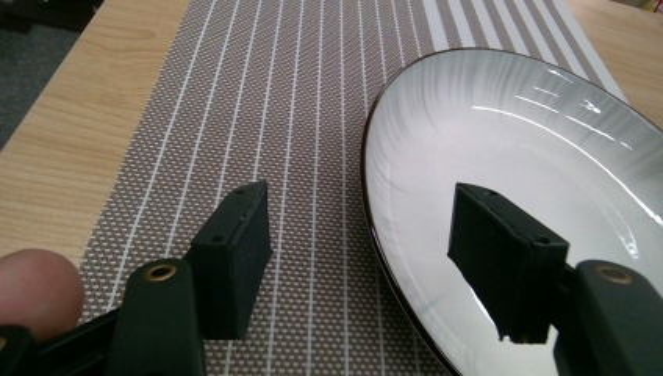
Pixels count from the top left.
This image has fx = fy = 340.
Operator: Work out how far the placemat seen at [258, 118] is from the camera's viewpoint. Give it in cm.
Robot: 15.6
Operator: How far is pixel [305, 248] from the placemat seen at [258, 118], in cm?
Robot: 6.6
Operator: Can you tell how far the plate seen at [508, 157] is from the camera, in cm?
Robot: 18.0
